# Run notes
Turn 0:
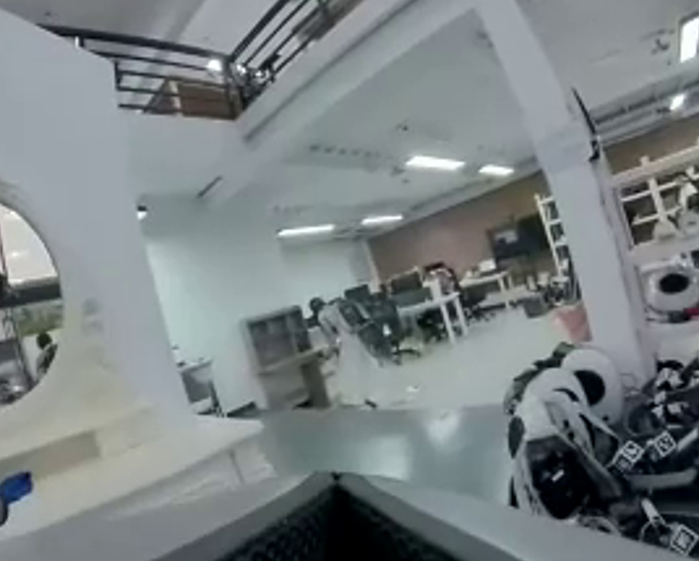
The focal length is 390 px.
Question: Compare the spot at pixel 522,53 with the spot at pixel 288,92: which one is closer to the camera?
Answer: spot at pixel 522,53

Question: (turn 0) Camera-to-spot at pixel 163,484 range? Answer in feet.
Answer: 2.1

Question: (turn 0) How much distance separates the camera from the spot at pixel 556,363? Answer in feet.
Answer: 5.5

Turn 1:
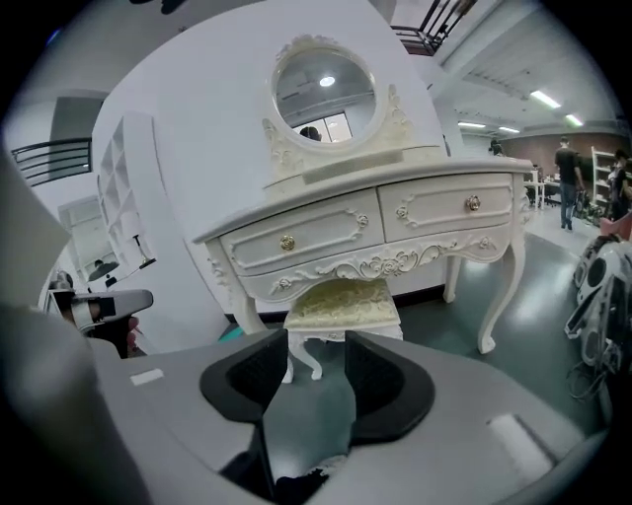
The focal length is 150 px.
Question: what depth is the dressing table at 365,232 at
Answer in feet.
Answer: 1.0

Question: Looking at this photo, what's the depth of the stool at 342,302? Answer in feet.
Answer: 1.4

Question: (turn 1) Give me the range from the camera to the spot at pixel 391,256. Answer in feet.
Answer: 1.0

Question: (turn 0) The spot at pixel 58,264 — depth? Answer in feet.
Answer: 3.0

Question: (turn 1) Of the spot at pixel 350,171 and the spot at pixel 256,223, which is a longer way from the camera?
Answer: spot at pixel 350,171

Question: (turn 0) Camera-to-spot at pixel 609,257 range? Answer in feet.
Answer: 5.8

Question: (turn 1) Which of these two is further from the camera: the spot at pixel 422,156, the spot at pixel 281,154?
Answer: spot at pixel 281,154

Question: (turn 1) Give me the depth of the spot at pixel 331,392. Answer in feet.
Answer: 1.7

